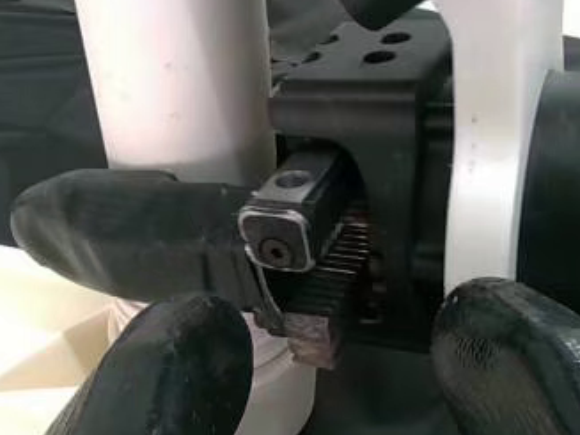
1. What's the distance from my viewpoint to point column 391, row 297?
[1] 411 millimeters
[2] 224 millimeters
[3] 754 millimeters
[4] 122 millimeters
[4] 122 millimeters
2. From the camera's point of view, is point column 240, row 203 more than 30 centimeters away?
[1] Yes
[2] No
[2] No
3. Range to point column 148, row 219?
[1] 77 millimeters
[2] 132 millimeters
[2] 132 millimeters
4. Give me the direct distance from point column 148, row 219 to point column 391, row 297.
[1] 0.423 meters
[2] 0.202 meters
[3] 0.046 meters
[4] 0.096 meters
[3] 0.046 meters
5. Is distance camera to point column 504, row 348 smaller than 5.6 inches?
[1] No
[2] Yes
[2] Yes
